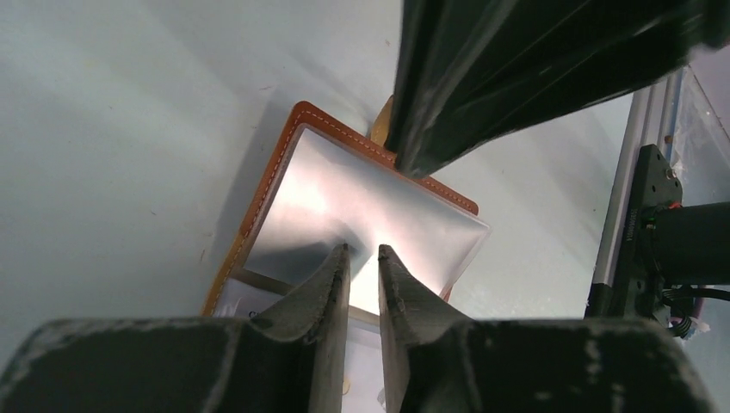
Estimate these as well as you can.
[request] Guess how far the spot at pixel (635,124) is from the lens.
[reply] 0.353 m.
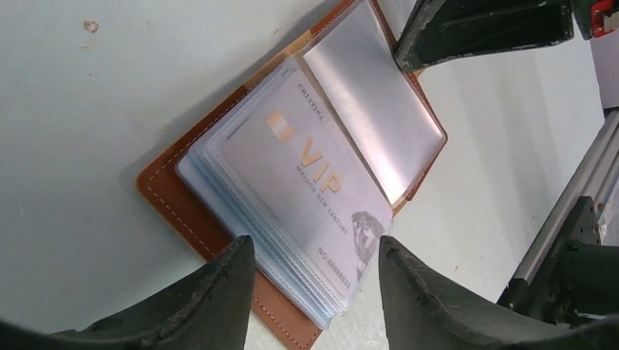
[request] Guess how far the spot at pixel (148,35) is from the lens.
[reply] 0.145 m.
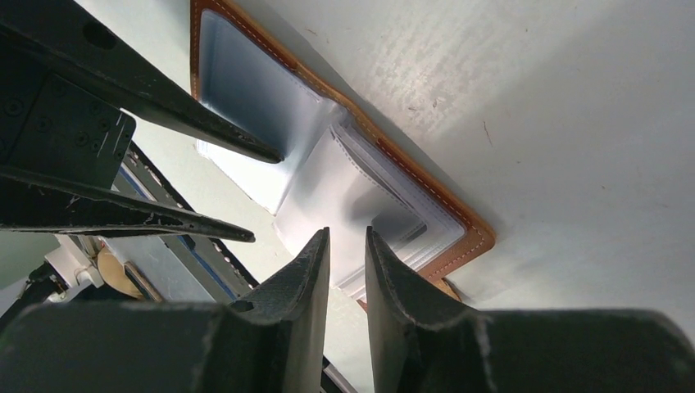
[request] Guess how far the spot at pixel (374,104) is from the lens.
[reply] 0.132 m.
